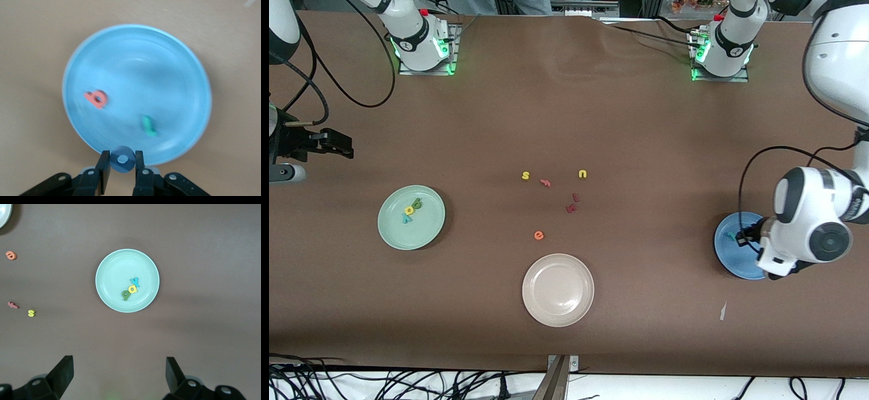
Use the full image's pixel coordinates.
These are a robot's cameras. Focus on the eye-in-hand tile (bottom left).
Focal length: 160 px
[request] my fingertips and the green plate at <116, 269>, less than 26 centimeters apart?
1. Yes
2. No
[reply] 2.
